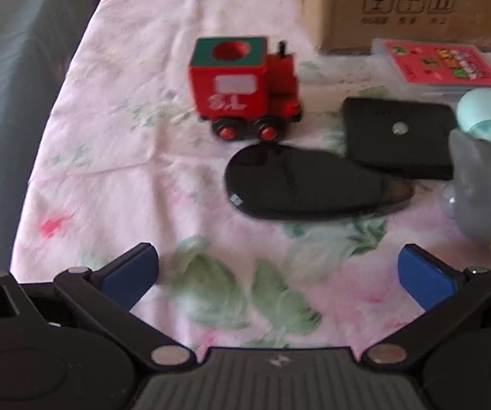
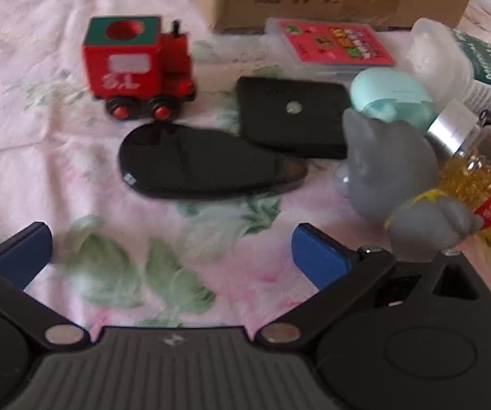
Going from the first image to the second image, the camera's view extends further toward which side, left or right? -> Right.
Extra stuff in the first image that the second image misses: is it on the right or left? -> Left.
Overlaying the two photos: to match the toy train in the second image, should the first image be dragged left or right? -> Left.
